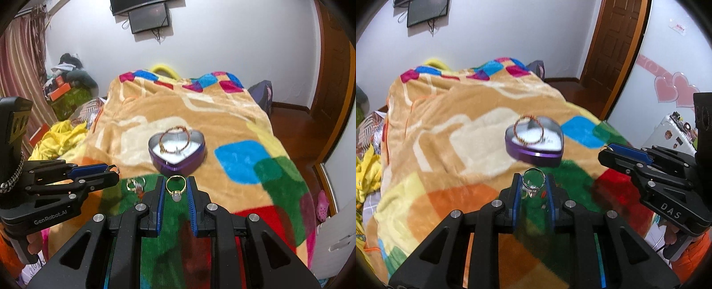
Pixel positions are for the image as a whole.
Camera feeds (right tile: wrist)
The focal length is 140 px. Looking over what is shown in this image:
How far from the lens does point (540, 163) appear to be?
0.21m

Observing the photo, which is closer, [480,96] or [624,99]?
[480,96]

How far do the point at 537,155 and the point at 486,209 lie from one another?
0.14 meters

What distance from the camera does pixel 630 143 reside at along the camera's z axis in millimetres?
1048

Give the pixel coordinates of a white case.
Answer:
(672, 131)

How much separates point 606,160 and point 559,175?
0.301 feet

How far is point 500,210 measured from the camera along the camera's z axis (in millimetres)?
74

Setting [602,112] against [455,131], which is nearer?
[455,131]

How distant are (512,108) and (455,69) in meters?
1.26

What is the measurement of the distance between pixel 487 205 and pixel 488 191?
11.2cm

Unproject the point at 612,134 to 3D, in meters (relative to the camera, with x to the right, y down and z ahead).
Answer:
(0.202, -0.024, 0.312)

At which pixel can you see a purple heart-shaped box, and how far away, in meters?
(534, 153), 0.203 meters

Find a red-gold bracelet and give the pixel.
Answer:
[529, 130]

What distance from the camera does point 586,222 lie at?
60 millimetres

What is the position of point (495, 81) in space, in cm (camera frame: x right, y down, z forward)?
(-19.1, -30.5, 61.1)

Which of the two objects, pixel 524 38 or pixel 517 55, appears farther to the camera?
pixel 517 55

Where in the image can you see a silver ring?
(533,181)

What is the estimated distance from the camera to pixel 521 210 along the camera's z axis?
16.3 centimetres

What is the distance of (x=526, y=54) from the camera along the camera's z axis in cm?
137.4

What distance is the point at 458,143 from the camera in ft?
0.74

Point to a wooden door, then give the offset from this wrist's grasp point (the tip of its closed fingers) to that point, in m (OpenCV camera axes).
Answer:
(612, 44), offset (1.064, -1.378, 1.132)

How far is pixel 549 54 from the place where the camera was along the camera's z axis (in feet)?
5.02
